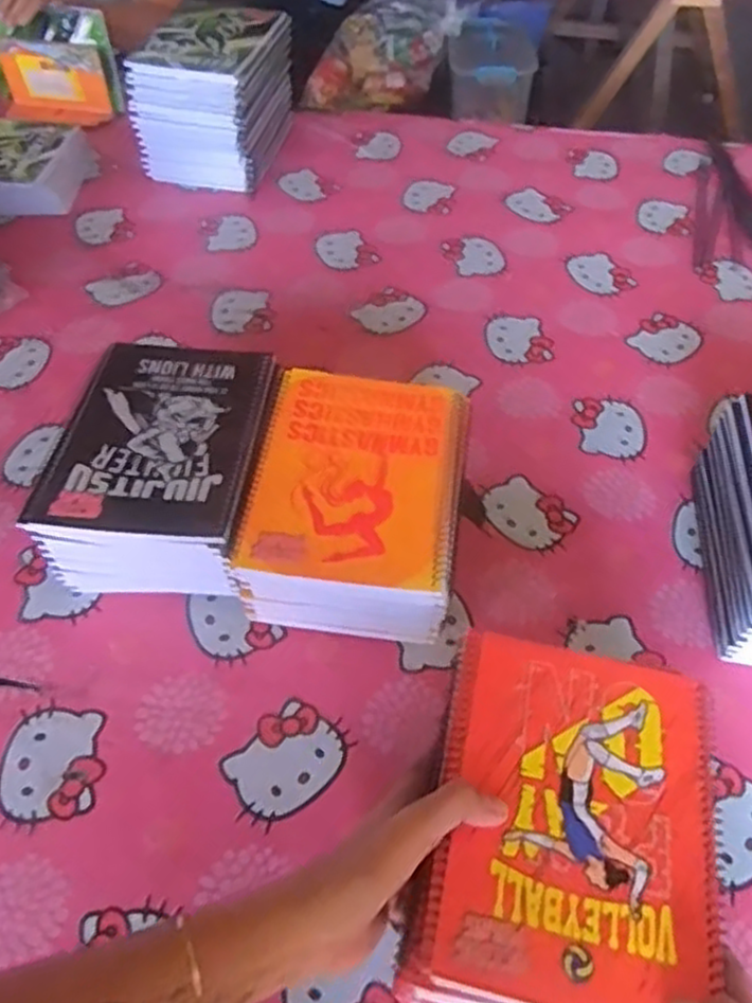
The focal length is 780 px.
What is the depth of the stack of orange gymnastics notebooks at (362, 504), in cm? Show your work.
Edges: (369, 378), (334, 634)
Real span ≈ 21.4 cm
Apparent span = sqrt((369 - 334)^2 + (634 - 378)^2) = 258 px
Depth = focal length * real span / apparent span = 780 * 21.4 / 258 = 64.7 cm
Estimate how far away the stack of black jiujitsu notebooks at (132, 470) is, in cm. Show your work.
Edges: (270, 357), (58, 578)
Real span ≈ 26.4 cm
Apparent span = sqrt((270 - 58)^2 + (578 - 357)^2) = 306 px
Depth = focal length * real span / apparent span = 780 * 26.4 / 306 = 67.3 cm
